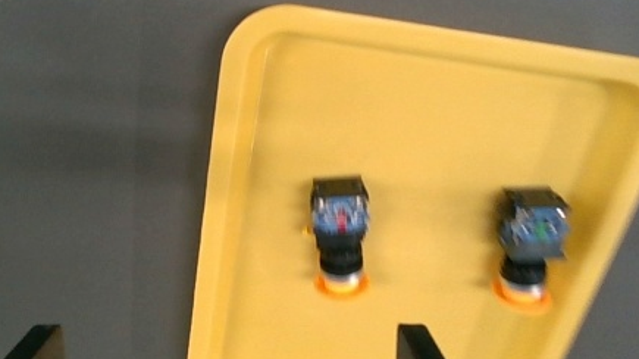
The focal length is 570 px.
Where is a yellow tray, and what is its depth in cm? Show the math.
Position in the image: (447, 116)
Edge pixels: (204, 211), (605, 270)
Size in the image = sqrt((605 - 204)^2 + (270 - 211)^2) = 405 px
Physical size ≈ 26.8 cm
Depth = focal length * physical size / size in the image = 570 * 26.8 / 405 = 37.7 cm
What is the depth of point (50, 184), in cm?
38.8
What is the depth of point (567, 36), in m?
0.34
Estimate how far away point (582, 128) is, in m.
0.36
